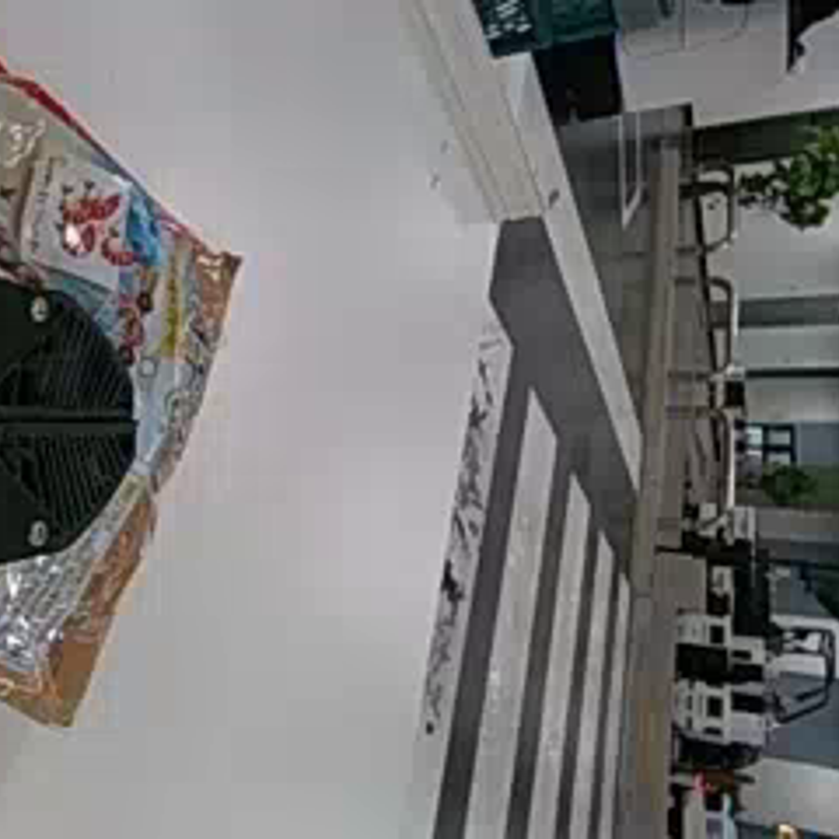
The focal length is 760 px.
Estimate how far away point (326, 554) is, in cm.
42.3
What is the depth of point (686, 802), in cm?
769.9
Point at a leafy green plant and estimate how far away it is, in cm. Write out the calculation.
Position in the image: (795, 190)
Endpoints: (786, 158), (827, 214)
Size in pixels = sqrt((827 - 786)^2 + (214 - 158)^2) = 69 px
Physical size: about 73.9 cm
Depth = focal length * physical size / size in pixels = 760 * 73.9 / 69 = 814.0 cm
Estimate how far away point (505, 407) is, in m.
3.18
